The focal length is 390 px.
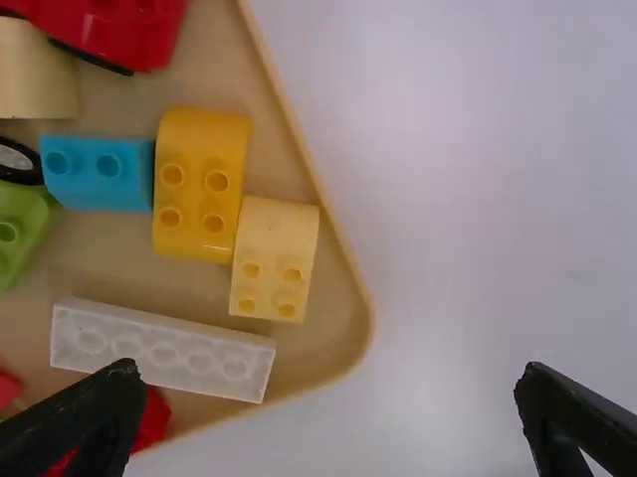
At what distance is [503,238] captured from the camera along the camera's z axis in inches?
7.18

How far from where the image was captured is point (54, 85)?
139mm

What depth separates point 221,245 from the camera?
0.498 ft

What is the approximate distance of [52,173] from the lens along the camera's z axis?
0.422 ft

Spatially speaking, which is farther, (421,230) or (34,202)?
(421,230)

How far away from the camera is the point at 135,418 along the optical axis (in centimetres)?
9.2

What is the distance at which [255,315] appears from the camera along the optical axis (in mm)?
162

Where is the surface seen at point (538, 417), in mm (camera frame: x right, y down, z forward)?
(47, 39, 86)

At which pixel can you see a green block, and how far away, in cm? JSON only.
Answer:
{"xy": [22, 224], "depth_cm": 14.5}

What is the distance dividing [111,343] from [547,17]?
0.228 m

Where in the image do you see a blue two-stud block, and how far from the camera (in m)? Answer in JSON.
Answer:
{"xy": [96, 172], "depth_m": 0.131}

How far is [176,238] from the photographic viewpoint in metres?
0.149

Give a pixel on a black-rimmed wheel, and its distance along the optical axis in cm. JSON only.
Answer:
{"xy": [18, 164], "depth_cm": 14.5}

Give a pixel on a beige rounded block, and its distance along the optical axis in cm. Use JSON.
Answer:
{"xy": [39, 70], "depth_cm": 13.5}

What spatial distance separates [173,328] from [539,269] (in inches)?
6.88

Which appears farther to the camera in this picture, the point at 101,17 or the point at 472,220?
the point at 472,220

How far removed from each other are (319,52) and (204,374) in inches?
5.86

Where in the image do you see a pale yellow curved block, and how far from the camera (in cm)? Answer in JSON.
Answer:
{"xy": [276, 262], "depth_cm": 15.4}

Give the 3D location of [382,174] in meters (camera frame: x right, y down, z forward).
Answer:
(0.024, -0.030, 0.169)

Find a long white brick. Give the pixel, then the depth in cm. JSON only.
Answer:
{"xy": [164, 348], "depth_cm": 17.4}

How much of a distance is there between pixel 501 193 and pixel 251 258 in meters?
0.114

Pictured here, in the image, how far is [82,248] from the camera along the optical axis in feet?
0.557

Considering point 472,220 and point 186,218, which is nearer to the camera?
point 186,218
